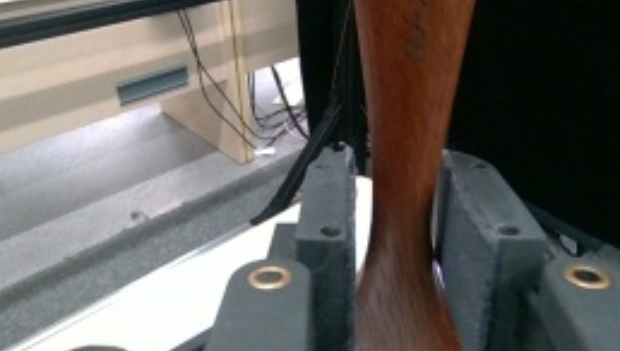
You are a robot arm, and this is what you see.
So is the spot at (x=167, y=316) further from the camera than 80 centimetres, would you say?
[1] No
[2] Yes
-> 1
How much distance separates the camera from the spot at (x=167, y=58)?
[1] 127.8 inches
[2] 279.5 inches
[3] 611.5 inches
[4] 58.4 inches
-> 4
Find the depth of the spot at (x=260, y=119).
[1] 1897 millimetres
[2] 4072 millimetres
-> 1
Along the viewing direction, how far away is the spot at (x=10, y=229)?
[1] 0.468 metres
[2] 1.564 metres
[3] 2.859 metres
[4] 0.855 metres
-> 2
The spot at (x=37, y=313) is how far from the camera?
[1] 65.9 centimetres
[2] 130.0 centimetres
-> 2
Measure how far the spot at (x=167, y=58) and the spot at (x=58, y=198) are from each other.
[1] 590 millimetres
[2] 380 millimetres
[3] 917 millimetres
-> 1
